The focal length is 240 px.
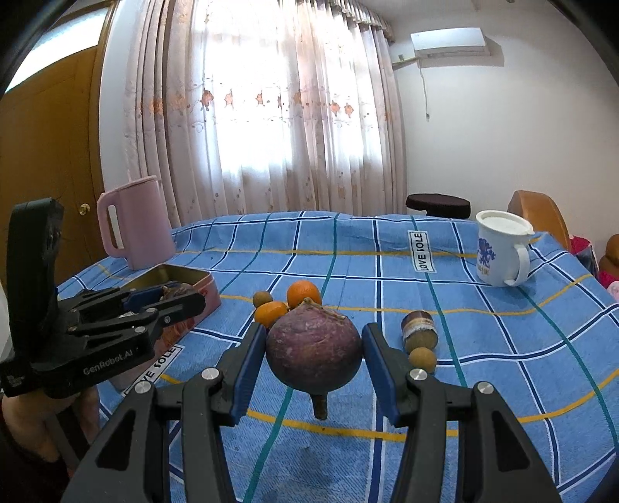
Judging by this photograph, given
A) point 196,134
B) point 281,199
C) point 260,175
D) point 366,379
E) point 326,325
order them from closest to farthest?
point 326,325 → point 366,379 → point 196,134 → point 260,175 → point 281,199

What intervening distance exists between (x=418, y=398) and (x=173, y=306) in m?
0.159

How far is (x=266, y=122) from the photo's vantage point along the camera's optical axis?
1.227 meters

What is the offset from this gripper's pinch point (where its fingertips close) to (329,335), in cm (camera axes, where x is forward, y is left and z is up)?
(-2.6, -0.6, 0.6)

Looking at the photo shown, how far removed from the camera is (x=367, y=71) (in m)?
1.580

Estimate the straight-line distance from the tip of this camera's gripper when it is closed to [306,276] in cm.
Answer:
24.3

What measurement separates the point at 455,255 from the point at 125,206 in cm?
70.0

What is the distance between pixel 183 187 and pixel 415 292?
3.775ft

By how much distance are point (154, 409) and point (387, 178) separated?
234.7 cm

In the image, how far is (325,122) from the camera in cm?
146.2

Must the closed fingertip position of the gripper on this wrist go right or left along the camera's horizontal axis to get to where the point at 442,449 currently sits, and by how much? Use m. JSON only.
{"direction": "right", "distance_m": 0.033}

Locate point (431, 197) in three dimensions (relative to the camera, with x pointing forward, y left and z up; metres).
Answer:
(1.918, -1.090, 0.636)

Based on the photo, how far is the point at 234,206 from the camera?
1250 mm

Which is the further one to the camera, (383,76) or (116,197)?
(383,76)

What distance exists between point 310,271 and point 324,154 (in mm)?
1397

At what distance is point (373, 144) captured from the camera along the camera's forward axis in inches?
74.68

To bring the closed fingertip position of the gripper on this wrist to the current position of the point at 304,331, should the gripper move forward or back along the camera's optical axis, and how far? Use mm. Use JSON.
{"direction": "back", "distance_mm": 25}

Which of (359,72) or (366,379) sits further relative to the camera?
(359,72)

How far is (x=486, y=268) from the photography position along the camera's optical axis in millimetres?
290

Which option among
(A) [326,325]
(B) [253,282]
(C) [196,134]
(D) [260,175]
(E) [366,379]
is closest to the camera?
(A) [326,325]

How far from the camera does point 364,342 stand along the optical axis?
0.358 feet

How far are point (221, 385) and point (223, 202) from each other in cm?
124.0

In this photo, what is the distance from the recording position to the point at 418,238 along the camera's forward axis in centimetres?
38.9

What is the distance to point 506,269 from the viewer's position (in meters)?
0.261

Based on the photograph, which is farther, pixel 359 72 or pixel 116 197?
pixel 359 72

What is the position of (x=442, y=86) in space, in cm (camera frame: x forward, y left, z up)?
(159.9, -131.9, 182.2)

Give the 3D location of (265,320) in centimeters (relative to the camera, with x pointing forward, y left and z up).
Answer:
(24.2, 4.8, -5.6)
